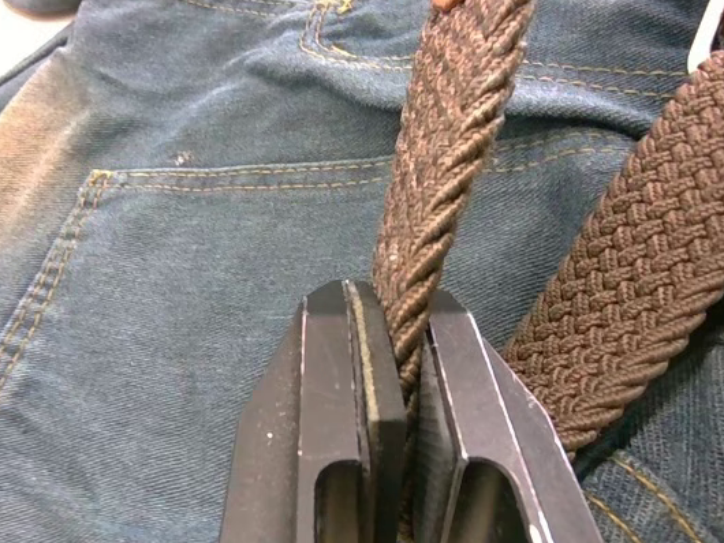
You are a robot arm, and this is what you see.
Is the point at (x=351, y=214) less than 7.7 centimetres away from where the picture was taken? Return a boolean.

false

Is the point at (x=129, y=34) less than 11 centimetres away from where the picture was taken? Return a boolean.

false

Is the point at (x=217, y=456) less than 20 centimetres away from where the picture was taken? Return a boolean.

true

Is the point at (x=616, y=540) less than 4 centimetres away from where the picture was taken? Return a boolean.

false

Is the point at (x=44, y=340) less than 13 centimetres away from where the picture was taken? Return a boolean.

false

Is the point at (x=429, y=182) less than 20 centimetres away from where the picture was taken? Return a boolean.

true

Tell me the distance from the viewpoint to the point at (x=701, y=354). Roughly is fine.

9 centimetres

